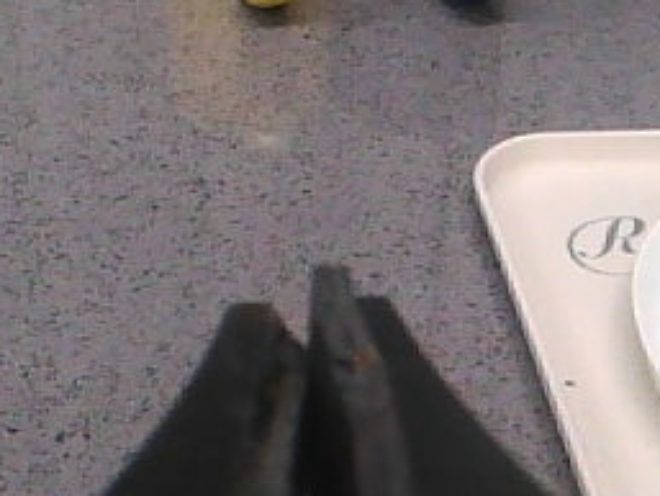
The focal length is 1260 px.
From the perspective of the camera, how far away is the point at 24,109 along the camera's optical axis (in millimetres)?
495

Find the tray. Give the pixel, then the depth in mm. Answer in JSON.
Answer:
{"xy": [558, 332], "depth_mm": 399}

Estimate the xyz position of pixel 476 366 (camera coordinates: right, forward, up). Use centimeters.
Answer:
(4.4, 38.6, -3.5)

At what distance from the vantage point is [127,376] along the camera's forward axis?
0.377 m

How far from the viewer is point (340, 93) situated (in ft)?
1.690

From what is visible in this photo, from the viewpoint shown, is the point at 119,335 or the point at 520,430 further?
the point at 119,335

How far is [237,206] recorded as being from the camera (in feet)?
1.468

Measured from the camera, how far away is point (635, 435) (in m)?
0.366

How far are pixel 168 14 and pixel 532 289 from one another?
0.784ft

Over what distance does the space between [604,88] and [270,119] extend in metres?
0.142

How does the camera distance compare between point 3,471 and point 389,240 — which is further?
point 389,240

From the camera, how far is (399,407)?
9.8 centimetres

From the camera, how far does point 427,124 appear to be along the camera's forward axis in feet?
1.631

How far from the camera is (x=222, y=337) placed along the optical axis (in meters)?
0.112

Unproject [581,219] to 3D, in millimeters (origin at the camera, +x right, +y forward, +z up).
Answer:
(88, 446, 10)

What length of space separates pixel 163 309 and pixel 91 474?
0.069 meters

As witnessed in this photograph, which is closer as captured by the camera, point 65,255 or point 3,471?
point 3,471

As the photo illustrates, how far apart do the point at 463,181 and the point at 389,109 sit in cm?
5.6
